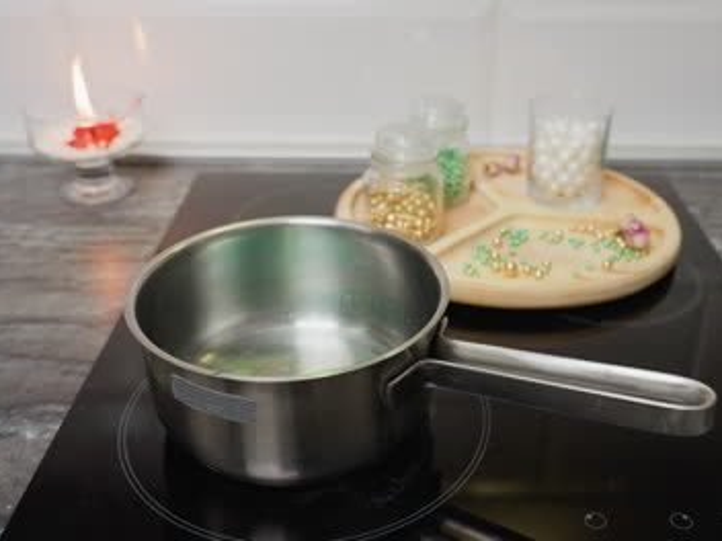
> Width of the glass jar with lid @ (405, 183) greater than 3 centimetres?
Yes
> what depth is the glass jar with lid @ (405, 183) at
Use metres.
0.911 metres
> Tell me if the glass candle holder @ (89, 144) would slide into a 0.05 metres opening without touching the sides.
No
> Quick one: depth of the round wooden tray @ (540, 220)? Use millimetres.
950 millimetres
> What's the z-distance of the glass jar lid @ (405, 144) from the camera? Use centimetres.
91.2 centimetres
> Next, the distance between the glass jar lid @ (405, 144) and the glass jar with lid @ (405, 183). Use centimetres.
2.8 centimetres
